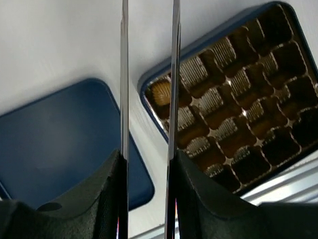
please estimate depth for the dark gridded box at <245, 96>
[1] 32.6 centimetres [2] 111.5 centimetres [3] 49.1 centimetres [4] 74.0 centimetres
1
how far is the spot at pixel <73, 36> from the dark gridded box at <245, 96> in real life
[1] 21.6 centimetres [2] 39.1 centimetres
1
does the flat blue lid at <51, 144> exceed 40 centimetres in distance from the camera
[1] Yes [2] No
2
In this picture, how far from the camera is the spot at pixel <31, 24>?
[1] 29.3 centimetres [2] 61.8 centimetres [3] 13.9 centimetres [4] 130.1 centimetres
1
